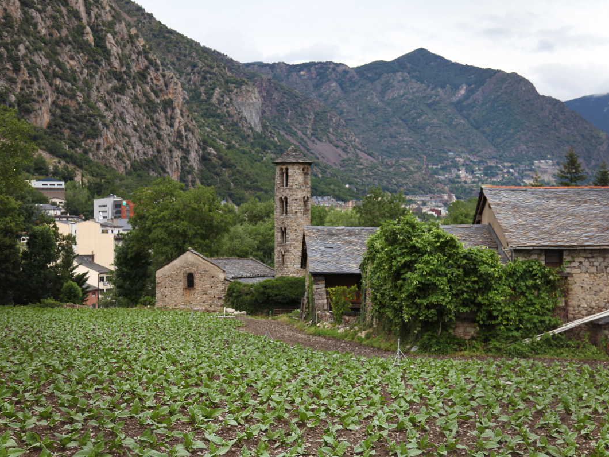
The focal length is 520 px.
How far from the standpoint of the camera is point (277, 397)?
31.6ft

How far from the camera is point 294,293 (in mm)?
38837

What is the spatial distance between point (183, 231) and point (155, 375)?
3983 centimetres

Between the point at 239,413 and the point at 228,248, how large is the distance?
188 feet

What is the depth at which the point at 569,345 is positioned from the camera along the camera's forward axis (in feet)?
57.6

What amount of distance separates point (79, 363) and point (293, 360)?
5476 mm

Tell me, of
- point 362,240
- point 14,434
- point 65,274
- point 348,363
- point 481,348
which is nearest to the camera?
point 14,434

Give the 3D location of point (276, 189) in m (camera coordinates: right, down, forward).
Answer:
(-2.40, -3.34, 44.47)

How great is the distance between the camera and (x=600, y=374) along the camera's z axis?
1285 centimetres

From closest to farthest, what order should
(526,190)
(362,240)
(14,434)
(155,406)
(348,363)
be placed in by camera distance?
1. (14,434)
2. (155,406)
3. (348,363)
4. (526,190)
5. (362,240)

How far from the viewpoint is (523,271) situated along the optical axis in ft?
61.1

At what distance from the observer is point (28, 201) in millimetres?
49334

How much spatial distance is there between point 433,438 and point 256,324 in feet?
67.3

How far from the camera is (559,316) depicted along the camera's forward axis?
1868 cm

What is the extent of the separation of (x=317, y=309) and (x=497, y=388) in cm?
1776

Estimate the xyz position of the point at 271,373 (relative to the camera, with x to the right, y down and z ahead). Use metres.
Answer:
(-0.74, 3.26, 11.74)

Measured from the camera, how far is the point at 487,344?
18276 mm

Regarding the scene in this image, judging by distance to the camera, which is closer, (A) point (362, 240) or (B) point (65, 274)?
(A) point (362, 240)

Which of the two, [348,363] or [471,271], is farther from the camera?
[471,271]

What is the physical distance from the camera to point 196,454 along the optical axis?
23.3 ft

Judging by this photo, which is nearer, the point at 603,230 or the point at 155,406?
the point at 155,406

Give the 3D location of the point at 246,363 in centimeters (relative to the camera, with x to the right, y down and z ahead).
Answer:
(-144, 335, 1292)

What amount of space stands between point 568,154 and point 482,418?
6127 centimetres
